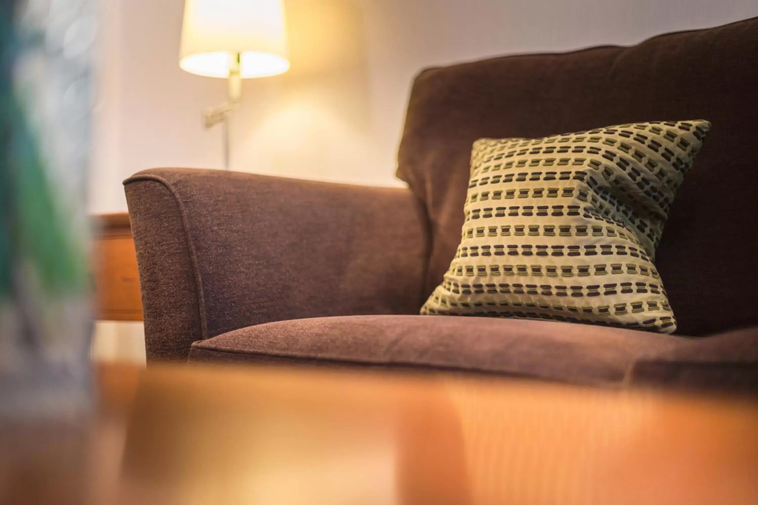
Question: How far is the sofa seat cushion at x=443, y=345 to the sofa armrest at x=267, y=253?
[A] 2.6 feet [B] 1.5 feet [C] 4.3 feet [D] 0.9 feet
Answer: B

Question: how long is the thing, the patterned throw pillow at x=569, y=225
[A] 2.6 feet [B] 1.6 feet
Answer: B

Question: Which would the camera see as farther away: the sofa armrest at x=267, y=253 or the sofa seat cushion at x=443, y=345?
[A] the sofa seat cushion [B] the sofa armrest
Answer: B

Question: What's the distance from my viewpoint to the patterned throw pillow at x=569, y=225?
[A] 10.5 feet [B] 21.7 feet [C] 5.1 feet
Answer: C

